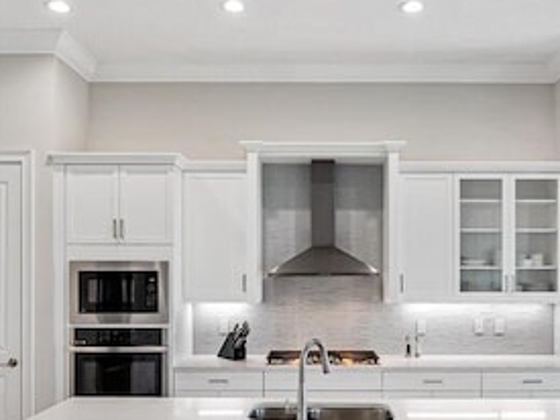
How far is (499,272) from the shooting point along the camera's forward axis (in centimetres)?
604

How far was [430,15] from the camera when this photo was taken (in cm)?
519

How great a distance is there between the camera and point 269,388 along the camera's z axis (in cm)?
555

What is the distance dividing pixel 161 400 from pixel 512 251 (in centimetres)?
311

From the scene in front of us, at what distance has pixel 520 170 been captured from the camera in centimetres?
607

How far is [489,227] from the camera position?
609 cm

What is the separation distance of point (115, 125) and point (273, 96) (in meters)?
1.21

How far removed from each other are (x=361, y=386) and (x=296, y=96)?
86.6 inches

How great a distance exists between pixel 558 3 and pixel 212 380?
3086 millimetres

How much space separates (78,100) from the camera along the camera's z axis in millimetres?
6035

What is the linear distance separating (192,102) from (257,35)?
3.23ft

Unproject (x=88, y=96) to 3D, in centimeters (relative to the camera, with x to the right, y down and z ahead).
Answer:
(-145, -85, 628)

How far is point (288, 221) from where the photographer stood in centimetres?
629

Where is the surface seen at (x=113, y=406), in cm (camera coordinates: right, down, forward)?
(-76, 90, 372)

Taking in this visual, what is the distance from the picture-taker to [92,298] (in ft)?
17.7

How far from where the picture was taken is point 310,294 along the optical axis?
6.27m

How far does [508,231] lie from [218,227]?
2032 millimetres

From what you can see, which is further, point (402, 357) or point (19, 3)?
point (402, 357)

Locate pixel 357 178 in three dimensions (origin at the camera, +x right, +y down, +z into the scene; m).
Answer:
(0.56, -0.23, 6.34)

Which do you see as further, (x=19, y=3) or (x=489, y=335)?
(x=489, y=335)

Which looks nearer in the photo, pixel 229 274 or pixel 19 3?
pixel 19 3
